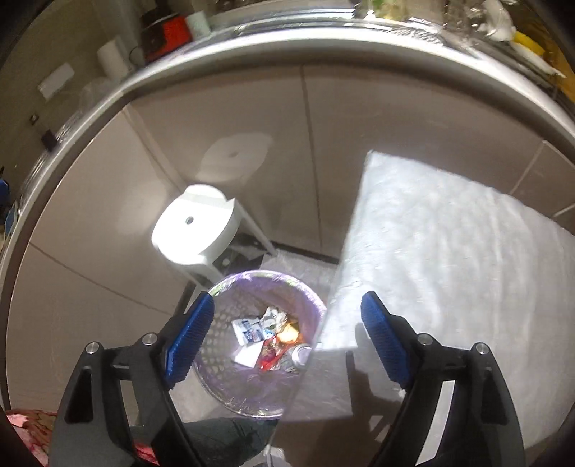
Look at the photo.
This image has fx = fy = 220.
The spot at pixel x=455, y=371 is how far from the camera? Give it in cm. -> The spot at pixel x=455, y=371 sits about 5.2 cm away.
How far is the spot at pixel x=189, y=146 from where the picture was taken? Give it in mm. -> I'd say 565 mm.
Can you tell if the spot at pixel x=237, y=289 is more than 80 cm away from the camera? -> No
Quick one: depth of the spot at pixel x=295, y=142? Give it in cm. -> Looks like 43.9 cm.
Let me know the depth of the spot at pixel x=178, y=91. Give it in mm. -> That's 386 mm.
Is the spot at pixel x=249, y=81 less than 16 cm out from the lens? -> No
